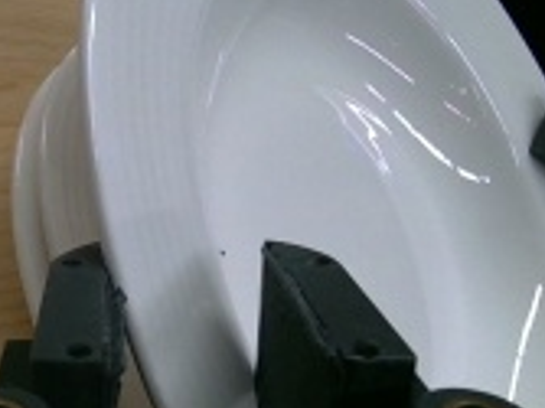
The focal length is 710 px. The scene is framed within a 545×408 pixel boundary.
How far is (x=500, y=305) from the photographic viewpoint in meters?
0.23

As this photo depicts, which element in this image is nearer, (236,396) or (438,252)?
(236,396)

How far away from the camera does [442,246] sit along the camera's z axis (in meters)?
0.23

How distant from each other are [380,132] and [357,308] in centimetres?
14.5

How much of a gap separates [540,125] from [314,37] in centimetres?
8.2

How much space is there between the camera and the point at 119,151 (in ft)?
0.32

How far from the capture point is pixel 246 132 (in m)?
0.18

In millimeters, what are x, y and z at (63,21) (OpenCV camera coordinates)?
(-79, -70, 265)

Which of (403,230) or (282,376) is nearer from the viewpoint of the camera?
(282,376)

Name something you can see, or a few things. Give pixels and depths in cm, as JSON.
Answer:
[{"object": "plate", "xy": [350, 119], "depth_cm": 21.8}]

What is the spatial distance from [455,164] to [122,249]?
164mm

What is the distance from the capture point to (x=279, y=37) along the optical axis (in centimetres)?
20.0

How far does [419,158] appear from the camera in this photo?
9.14 inches

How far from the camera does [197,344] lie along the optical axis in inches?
3.73

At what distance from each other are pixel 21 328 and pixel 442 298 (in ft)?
0.42

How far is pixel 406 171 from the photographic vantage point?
0.752 ft

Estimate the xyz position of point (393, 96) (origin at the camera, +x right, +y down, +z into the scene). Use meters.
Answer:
(0.035, -0.032, 0.228)

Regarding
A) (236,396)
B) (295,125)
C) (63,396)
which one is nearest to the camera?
(63,396)
